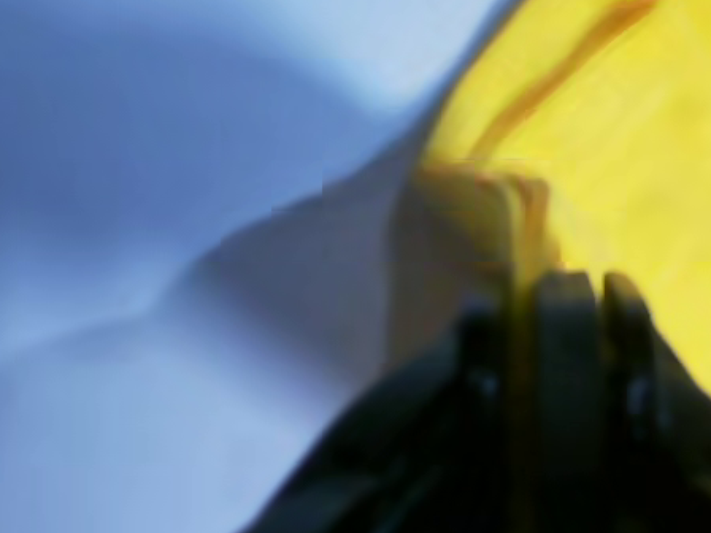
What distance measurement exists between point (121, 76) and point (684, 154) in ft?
0.34

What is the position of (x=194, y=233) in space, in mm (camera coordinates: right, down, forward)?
(-25, -5, 150)

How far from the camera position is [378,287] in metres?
0.16

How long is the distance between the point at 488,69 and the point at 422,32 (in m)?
0.01

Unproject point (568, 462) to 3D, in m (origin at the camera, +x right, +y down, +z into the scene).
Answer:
(0.023, 0.021, 0.090)

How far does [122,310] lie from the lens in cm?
14.5

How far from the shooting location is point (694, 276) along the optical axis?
0.16 meters

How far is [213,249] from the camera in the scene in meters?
0.15

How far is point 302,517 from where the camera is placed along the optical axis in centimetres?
7.5

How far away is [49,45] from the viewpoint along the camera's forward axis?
14.7cm

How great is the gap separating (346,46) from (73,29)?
43 millimetres

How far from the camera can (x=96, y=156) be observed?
147mm

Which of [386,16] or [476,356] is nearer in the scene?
[476,356]

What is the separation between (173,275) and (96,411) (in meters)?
0.02

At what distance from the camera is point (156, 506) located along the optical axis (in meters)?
0.14

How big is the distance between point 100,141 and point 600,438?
0.09 m

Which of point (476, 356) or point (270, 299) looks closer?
point (476, 356)

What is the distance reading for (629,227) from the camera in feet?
0.53

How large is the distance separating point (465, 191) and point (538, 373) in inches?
2.88

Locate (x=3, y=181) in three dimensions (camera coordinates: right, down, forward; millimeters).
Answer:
(-50, -12, 143)
